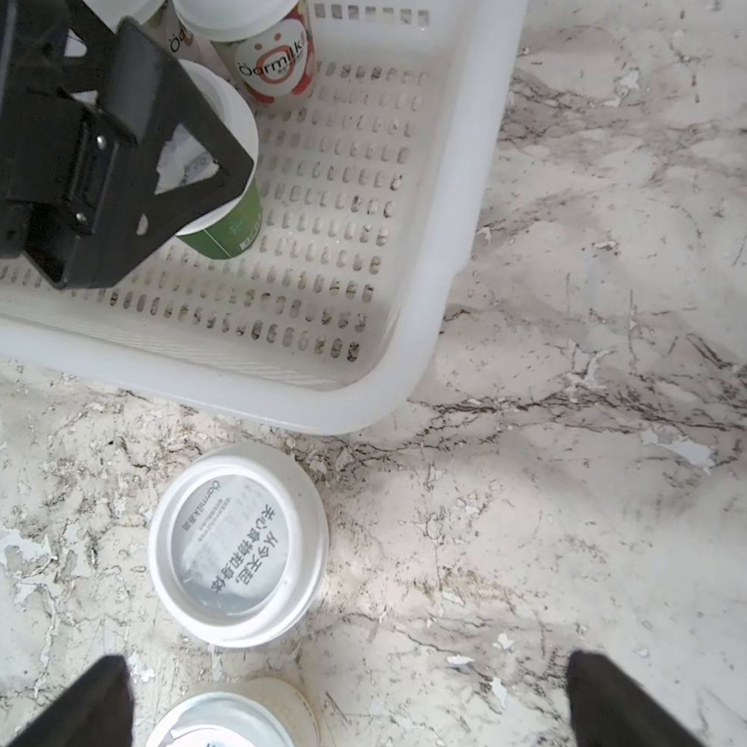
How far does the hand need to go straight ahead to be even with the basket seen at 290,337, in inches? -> Around 8 inches forward.
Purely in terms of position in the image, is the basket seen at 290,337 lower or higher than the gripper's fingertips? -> In the image, the basket seen at 290,337 appears higher than the gripper's fingertips.
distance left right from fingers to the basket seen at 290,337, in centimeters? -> 3 centimeters left, roughly.
